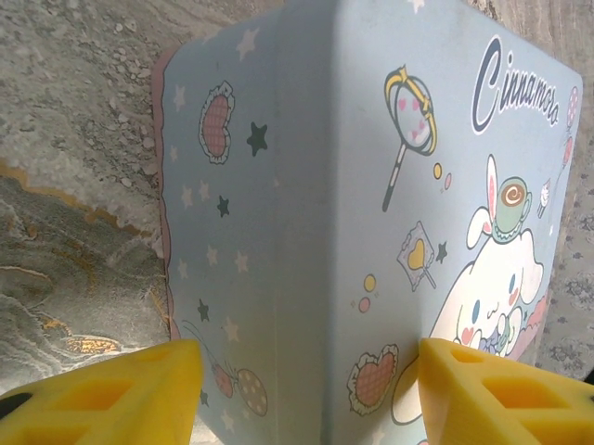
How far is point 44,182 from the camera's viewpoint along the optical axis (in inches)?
3.65

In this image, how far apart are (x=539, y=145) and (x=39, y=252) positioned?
6.32 inches

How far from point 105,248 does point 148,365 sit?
0.046 metres

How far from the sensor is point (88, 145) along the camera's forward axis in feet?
0.322

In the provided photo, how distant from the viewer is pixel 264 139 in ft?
0.221

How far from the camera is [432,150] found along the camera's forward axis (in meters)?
0.076

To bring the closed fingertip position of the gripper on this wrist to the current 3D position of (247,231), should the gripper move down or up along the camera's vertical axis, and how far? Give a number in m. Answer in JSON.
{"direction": "up", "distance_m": 0.033}

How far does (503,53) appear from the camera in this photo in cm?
9.2

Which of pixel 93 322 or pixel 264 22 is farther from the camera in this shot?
pixel 93 322

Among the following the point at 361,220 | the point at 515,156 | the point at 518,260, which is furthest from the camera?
the point at 518,260

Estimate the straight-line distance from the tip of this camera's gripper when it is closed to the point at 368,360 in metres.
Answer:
0.023

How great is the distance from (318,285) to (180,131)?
0.190 ft

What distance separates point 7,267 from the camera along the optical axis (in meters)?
0.090

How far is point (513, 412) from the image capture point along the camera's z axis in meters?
0.059

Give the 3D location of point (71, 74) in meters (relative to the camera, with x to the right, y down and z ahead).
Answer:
(-0.059, -0.038, 0.093)

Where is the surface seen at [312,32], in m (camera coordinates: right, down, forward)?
(0.002, -0.029, 0.056)

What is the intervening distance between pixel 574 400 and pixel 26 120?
12.9 centimetres

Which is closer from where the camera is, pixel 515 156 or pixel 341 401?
pixel 341 401

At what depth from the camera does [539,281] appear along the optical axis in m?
0.169

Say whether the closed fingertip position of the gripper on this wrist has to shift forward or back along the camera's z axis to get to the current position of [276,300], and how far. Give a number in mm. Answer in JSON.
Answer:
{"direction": "back", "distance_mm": 20}

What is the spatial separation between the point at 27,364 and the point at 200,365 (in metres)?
0.047

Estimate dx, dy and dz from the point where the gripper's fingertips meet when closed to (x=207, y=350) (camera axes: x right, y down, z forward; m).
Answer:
(-0.028, 0.002, 0.011)

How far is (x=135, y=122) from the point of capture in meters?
0.106

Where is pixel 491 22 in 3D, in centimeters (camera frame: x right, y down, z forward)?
(4.5, -4.7, 8.5)

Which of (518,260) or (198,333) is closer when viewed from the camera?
(198,333)

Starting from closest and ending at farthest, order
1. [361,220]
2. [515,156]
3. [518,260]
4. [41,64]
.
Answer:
1. [361,220]
2. [41,64]
3. [515,156]
4. [518,260]
